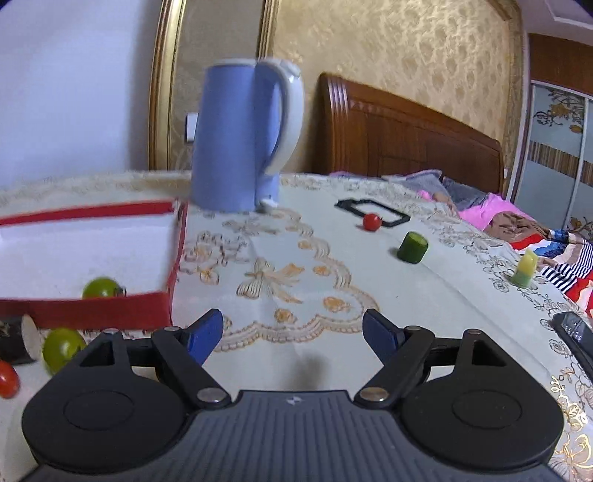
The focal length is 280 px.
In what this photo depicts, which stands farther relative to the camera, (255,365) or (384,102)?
(384,102)

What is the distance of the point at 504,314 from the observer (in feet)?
0.764

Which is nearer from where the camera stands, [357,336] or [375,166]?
[357,336]

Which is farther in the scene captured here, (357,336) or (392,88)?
(392,88)

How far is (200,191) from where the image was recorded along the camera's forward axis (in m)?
0.403

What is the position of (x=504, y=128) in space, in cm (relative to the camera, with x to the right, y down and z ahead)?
(185.6, -105.3, 173.6)

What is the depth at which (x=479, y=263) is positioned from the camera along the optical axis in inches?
13.33

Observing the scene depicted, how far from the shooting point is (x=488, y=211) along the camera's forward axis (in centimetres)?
112.4

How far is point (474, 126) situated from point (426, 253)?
6.030 feet

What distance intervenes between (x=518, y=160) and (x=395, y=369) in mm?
3122

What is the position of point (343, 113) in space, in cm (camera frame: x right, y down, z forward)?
(19.5, -52.5, 97.9)

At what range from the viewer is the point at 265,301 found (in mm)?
230

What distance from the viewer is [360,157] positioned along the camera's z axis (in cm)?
106.8

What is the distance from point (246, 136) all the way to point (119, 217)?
8.01 inches

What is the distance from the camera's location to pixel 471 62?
127.5 cm

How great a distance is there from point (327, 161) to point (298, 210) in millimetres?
650

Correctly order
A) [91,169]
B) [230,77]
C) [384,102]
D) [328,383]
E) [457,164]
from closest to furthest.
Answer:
[328,383] → [230,77] → [91,169] → [384,102] → [457,164]

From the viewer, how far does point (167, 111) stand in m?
0.738

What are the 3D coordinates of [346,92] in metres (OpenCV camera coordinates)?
(0.210, -0.623, 0.969)

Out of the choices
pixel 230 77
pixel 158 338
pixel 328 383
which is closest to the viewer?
pixel 158 338

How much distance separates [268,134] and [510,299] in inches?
15.51

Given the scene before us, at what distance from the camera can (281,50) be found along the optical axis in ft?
2.794

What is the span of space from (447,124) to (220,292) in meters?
1.633
